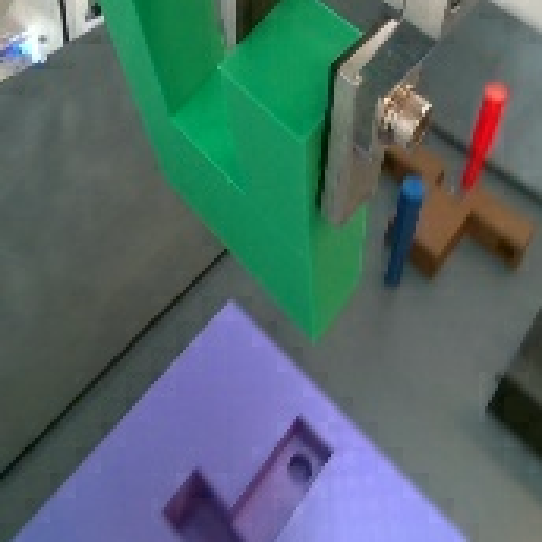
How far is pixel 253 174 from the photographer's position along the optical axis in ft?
0.500

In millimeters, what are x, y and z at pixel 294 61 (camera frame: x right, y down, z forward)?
(6, -42, 129)

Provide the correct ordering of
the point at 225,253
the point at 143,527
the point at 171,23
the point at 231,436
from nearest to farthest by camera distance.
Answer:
the point at 171,23 < the point at 143,527 < the point at 231,436 < the point at 225,253

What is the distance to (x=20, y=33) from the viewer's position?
62.0 cm

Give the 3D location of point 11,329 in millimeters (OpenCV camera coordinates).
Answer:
(-217, 36, 410)

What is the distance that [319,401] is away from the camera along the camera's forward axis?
0.388m

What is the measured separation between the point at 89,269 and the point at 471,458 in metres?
0.357

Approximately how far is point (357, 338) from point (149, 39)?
0.358 metres

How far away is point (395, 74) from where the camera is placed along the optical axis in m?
0.105

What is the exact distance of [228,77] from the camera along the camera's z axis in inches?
5.09

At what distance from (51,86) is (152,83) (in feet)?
0.970

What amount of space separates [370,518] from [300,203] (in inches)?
10.16

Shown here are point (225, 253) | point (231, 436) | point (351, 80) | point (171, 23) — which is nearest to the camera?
point (351, 80)

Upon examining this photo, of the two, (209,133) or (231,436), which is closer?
(209,133)

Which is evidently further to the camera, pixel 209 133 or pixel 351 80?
pixel 209 133

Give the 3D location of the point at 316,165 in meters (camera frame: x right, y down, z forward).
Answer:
(0.012, -0.021, 0.130)

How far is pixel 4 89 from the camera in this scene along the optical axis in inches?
16.00

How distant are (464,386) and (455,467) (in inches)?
2.50

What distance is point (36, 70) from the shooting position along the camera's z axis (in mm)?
418

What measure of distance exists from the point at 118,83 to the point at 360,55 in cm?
39.2

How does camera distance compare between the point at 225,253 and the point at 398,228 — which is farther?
the point at 225,253

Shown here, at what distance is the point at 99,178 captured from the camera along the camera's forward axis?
450 millimetres

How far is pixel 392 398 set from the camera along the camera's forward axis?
17.74 inches
